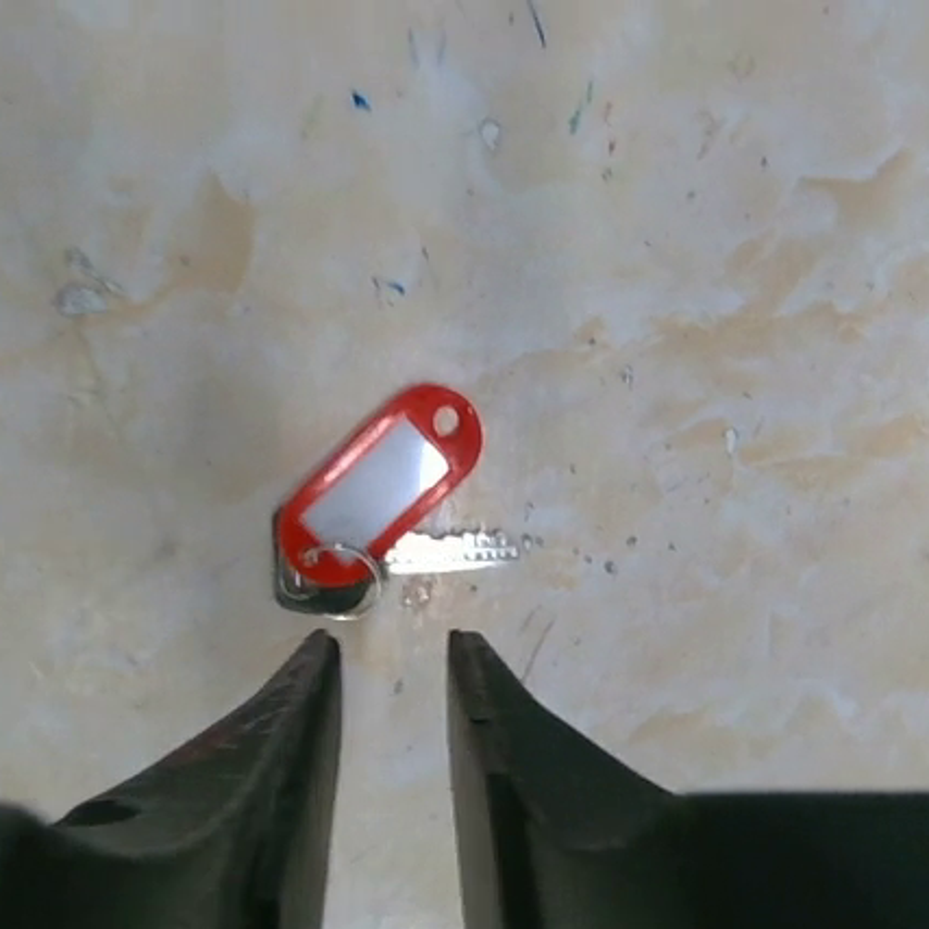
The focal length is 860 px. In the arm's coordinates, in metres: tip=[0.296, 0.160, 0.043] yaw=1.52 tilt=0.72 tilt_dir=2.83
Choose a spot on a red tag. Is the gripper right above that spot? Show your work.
Red tag: at (403, 462)
Where the gripper would land: (367, 597)
Gap right in the image ≈ 0.008 m
Gap up in the image ≈ 0.028 m
Image right, in the arm's axes = (cos(yaw), sin(yaw)) = (cos(1.52), sin(1.52)) = (0.051, 0.999)
Image up, in the arm's axes = (-sin(yaw), cos(yaw)) = (-0.999, 0.051)
Move = gap right × image right + gap up × image up = 0.008 × (0.051, 0.999) + 0.028 × (-0.999, 0.051) = (-0.028, 0.009) m
Goal = tip + move = (0.296, 0.160) + (-0.028, 0.009) = (0.268, 0.169) m
Length of the move = √((-0.028)² + 0.009²) = 0.029 m
Lined up (within 0.02 m)? 0.029 ≥ 0.02, so no
